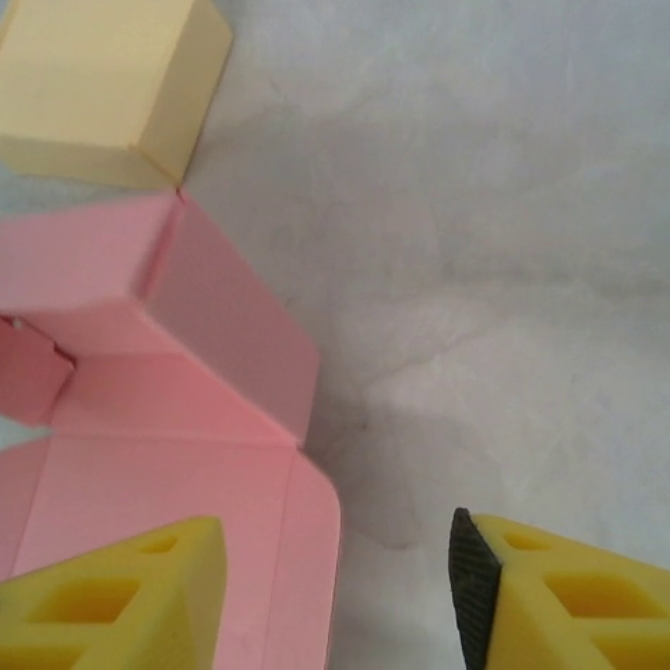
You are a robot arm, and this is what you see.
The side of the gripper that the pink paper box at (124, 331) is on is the left.
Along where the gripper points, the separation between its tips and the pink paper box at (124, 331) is 6.0 inches.
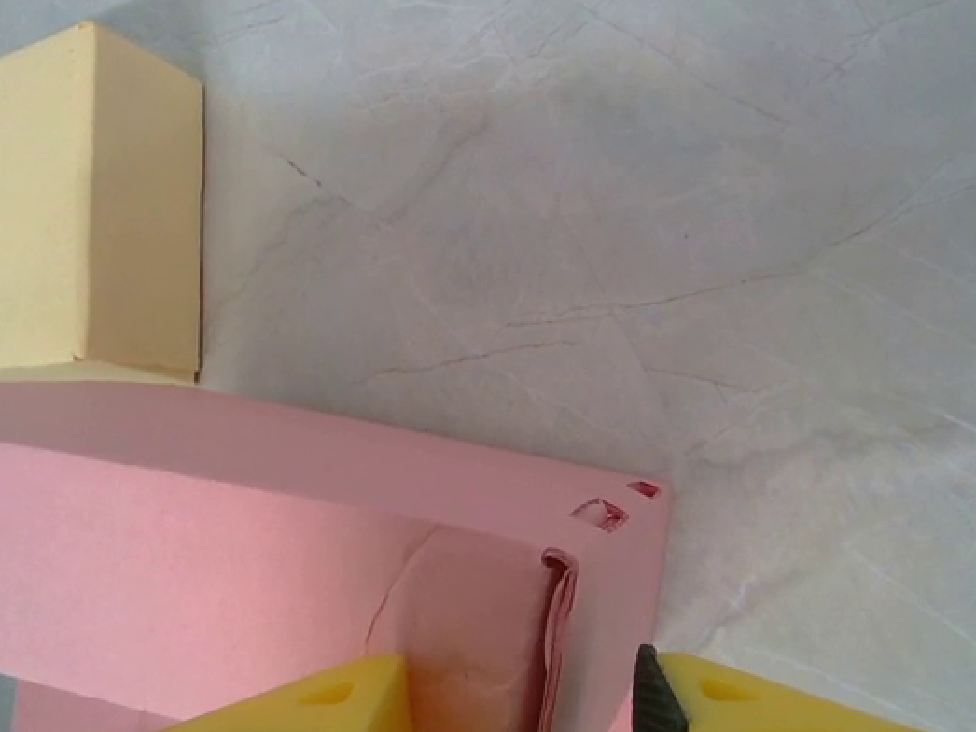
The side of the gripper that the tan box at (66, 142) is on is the left.
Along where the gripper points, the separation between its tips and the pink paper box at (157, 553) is 0.8 inches.
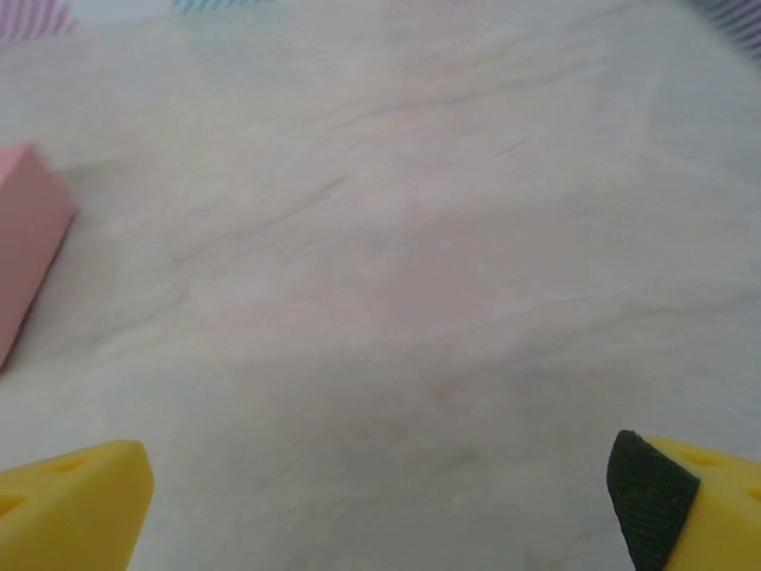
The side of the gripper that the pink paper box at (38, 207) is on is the left.
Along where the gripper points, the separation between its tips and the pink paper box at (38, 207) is 5.7 inches.
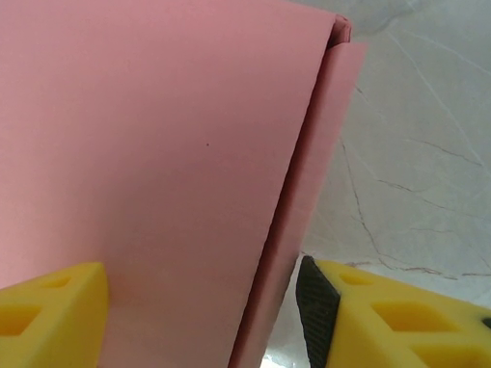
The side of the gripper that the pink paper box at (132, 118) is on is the left.
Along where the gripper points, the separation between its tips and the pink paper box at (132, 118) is 0.8 inches.
